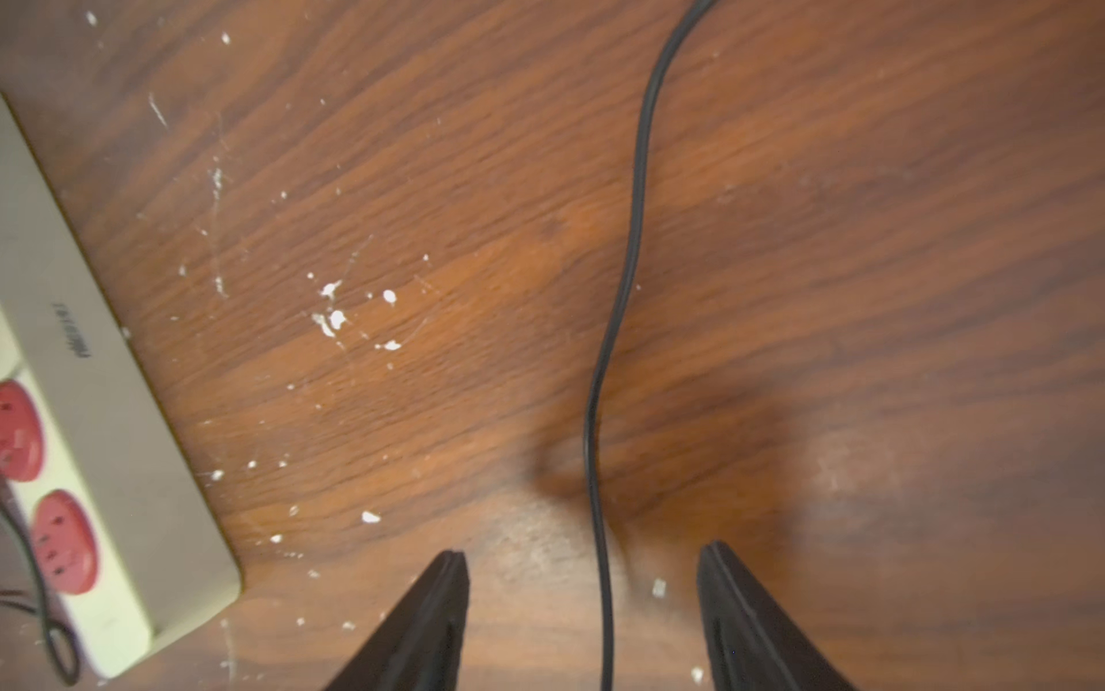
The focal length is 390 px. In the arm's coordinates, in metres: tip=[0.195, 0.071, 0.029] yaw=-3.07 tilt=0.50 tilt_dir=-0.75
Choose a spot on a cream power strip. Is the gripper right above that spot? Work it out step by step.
Cream power strip: pixel (123, 454)
Going straight down, the gripper lands at: (589, 538)
Gap right in the picture ~ -0.187 m
Gap up in the picture ~ 0.003 m
Picture right, in the arm's axes = (cos(yaw), sin(yaw)) = (cos(-3.07), sin(-3.07)) = (-0.997, -0.072)
Picture up, in the arm's axes = (-sin(yaw), cos(yaw)) = (0.072, -0.997)
Move = gap right * picture right + gap up * picture up = -0.187 * (-0.997, -0.072) + 0.003 * (0.072, -0.997) = (0.187, 0.010) m
Target = tip + move = (0.195, 0.071) + (0.187, 0.010) = (0.382, 0.081) m
Distance to move = sqrt(0.187**2 + 0.010**2) = 0.187 m
Lined up (within 0.02 m)? 0.187 >= 0.02, so no
